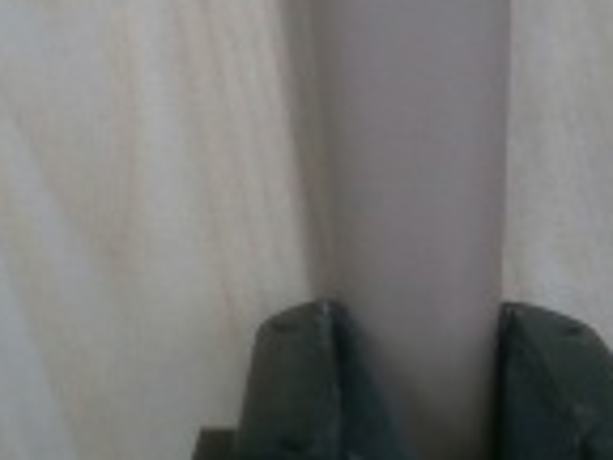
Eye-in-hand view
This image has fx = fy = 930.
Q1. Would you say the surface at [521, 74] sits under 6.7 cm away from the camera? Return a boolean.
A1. False

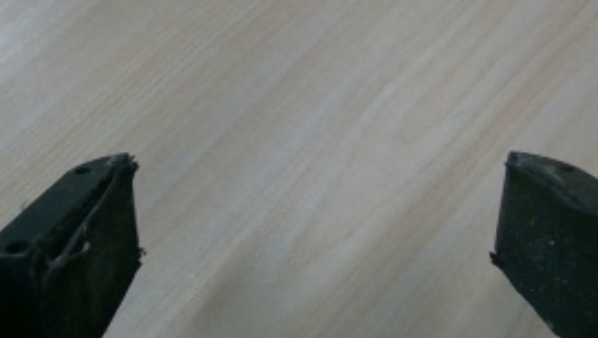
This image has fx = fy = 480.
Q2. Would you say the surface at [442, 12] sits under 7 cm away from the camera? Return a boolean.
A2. False

